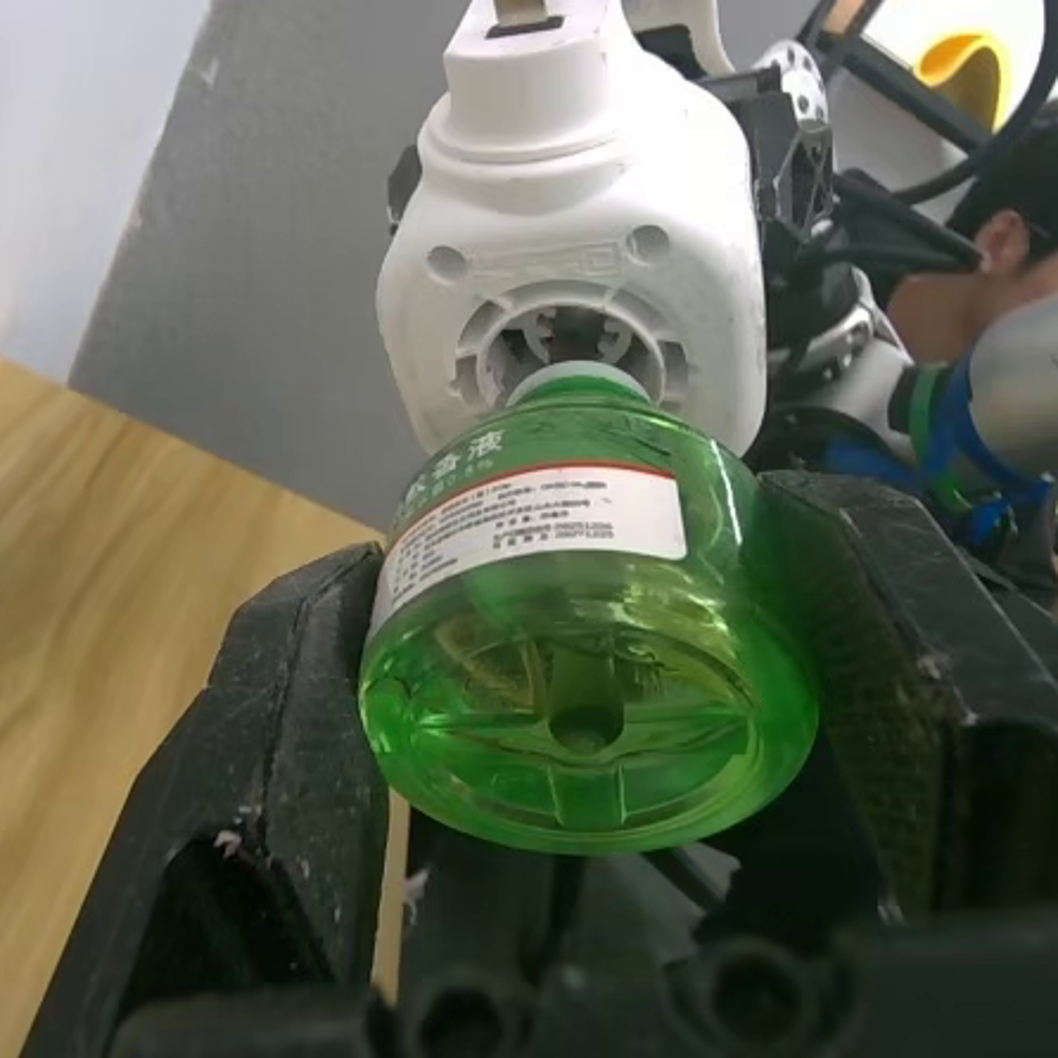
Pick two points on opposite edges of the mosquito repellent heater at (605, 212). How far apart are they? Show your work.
True size ≈ 4.7 cm
Edge pixels: (402, 212), (755, 212)
Apparent size = 755 - 402 = 353 px
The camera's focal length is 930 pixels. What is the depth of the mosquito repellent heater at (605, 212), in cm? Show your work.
Depth = focal length × true size / apparent size = 930 × 4.7 / 353 = 12.4 cm
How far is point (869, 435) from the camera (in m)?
0.375
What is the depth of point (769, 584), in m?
0.085
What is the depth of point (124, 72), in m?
0.446
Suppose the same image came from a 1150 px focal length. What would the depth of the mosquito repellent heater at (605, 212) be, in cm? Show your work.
Depth = focal length × true size / apparent size = 1150 × 4.7 / 353 = 15.3 cm
